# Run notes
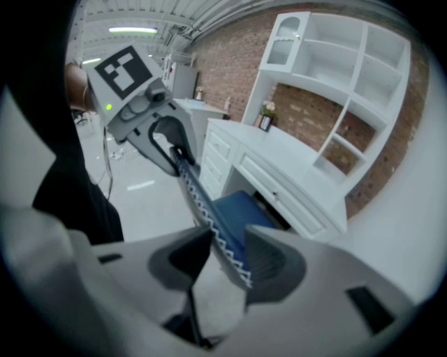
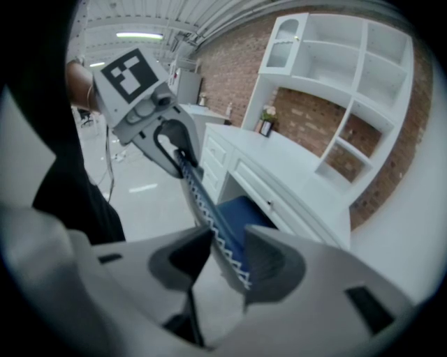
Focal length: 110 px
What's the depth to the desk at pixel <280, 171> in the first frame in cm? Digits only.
40.9
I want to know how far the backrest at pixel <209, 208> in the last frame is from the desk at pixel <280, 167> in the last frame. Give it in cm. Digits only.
41.9
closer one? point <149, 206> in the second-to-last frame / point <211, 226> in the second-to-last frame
point <211, 226> in the second-to-last frame
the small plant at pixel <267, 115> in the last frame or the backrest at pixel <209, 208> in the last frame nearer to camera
backrest
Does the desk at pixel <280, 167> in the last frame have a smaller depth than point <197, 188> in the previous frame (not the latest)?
No.
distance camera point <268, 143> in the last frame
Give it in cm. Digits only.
77.3
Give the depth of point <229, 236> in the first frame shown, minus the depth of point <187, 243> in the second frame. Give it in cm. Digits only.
3.8
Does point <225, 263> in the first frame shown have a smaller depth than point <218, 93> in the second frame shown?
Yes.
